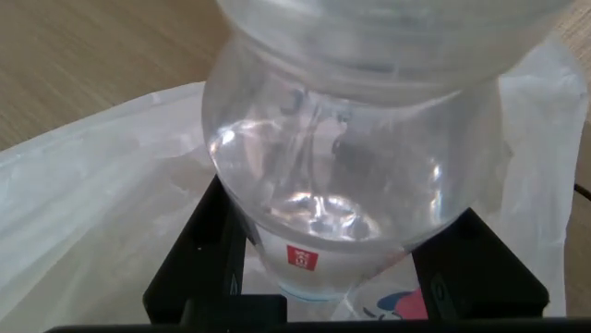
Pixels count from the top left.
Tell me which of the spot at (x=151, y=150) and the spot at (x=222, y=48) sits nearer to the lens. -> The spot at (x=151, y=150).
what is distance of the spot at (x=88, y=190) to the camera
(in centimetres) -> Roughly 18.2 cm.
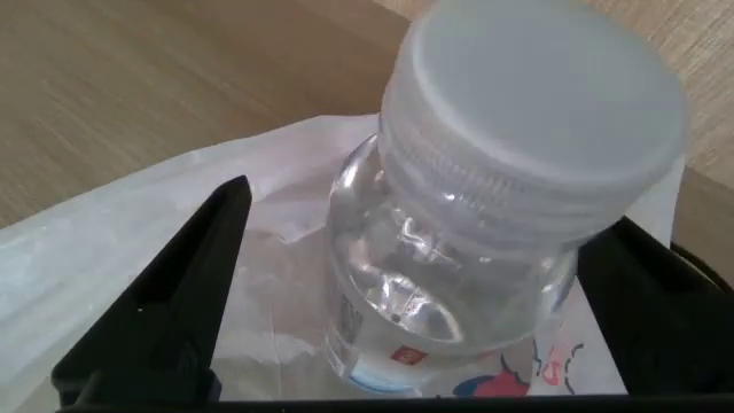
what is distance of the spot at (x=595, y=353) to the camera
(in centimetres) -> Roughly 20.7 cm.
